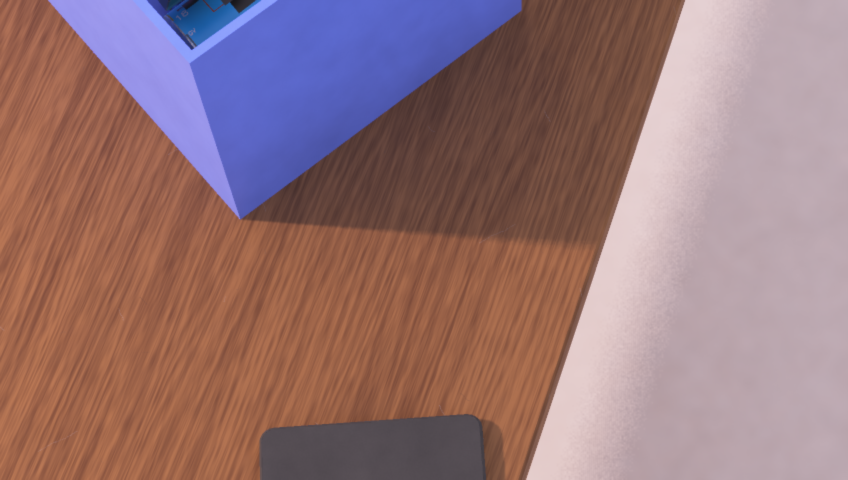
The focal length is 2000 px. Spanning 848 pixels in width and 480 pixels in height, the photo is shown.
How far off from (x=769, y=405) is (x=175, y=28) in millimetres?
1128

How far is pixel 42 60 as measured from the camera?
147.0 cm

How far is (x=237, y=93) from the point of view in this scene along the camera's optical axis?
4.177ft

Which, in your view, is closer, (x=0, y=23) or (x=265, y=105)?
(x=265, y=105)

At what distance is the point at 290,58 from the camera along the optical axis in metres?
1.286

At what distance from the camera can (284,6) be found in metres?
1.233

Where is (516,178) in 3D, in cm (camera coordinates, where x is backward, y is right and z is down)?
(-140.8, 6.5, -4.3)

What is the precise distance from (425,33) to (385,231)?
0.141m

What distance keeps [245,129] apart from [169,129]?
0.380 ft

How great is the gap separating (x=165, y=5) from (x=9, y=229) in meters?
0.227

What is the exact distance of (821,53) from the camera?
2412mm

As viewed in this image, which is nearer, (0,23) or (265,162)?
(265,162)

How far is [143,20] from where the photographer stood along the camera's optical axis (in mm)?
1240

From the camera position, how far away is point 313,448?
1.323 metres

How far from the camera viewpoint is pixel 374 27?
1332 mm

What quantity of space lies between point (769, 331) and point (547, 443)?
0.285 meters

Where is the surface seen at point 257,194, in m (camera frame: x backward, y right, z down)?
(-1.396, -0.116, -0.032)

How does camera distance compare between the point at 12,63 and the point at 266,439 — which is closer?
the point at 266,439

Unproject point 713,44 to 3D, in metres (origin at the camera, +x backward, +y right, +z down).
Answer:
(-2.425, 0.352, -0.237)

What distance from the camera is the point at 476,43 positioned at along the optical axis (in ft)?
4.773

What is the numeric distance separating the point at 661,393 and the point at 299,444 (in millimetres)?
981
